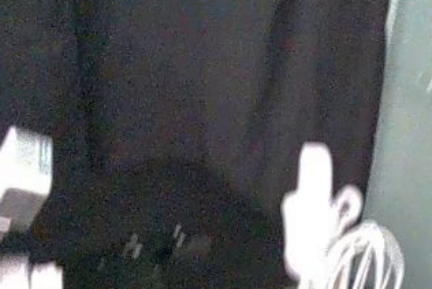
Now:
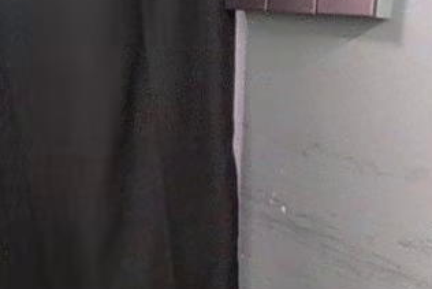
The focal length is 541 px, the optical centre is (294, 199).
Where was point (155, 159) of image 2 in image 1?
[311, 25]
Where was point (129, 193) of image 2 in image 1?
[284, 57]
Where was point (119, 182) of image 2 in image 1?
[277, 45]
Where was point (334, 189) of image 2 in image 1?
out of view
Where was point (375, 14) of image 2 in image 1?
out of view
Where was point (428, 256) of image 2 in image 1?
out of view
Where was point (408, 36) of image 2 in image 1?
out of view
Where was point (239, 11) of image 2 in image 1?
out of view
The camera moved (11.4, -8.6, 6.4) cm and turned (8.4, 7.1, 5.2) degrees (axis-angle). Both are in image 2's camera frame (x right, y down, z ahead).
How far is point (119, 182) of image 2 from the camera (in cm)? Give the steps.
In image 1: (277, 45)
Lens distortion: small
Corrected for the turn = (277, 45) rotated by (-8.4, -7.1, -5.2) degrees = (201, 132)
Parallax in x = 201 − 119 = 82 px
Pixels from centre = 201 − 294 = -93 px
Depth = (focal length × move right − pixels from centre × move ahead) ÷ parallax = (541 × 11.4 − (-93) × 6.4) ÷ 82 = (6167.4 − (-595.2)) ÷ 82 = 6762.6 ÷ 82 = 82.5 cm
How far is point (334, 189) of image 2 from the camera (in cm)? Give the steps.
In image 1: out of view, so can't triangulate
Depth ≈ 77.3 cm
